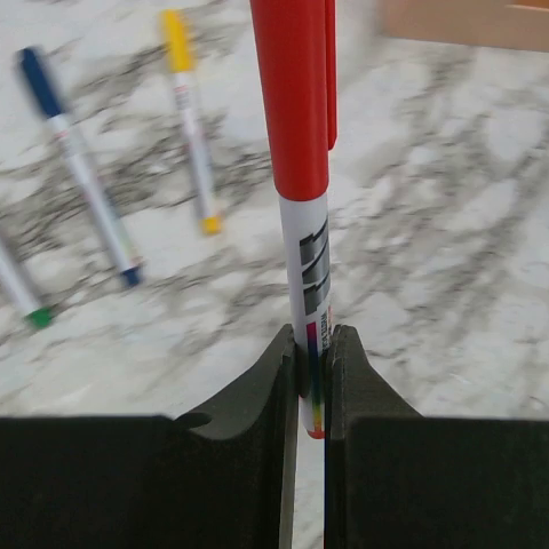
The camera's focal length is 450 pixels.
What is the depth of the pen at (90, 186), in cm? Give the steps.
True size ≈ 14.2 cm
Endpoints: (25, 50), (137, 284)
Size in the image = sqrt((137 - 25)^2 + (284 - 50)^2) = 259 px
Distance = focal length * true size / size in the image = 450 * 14.2 / 259 = 24.7 cm
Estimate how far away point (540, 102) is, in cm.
36.6
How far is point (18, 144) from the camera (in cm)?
23.9
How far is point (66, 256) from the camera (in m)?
0.235
